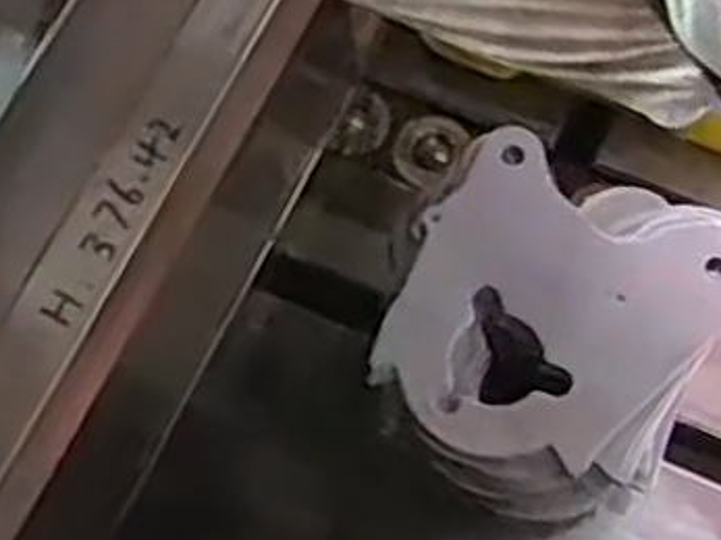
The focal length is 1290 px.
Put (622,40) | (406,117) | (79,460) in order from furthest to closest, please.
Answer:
(406,117) → (79,460) → (622,40)

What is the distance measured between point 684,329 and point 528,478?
90 millimetres

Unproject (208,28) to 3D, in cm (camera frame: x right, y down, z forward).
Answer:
(-6.2, -9.9, 53.5)

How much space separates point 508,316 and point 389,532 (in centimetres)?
18.2

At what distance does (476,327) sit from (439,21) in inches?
6.23

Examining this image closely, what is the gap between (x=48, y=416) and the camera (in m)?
0.513

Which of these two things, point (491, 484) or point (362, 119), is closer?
point (491, 484)

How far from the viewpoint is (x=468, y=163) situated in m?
0.555

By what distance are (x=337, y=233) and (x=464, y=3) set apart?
1.004ft

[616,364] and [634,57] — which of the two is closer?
[634,57]

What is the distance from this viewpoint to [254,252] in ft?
2.218

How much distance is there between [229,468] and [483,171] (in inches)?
8.45

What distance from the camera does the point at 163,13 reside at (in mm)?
526

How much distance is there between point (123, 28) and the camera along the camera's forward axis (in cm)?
52.1

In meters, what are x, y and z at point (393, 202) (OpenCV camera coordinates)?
(0.018, -0.037, 0.700)

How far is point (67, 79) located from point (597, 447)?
10.06 inches

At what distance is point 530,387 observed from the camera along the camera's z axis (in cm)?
52.1

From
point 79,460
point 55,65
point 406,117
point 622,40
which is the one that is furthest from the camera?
point 406,117

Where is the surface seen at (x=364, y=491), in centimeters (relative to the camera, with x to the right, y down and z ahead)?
(0.2, 11.5, 66.4)

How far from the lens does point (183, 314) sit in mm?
666

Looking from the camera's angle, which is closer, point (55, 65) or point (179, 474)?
point (55, 65)

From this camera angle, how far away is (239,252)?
26.53 inches

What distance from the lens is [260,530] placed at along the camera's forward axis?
2.144 feet
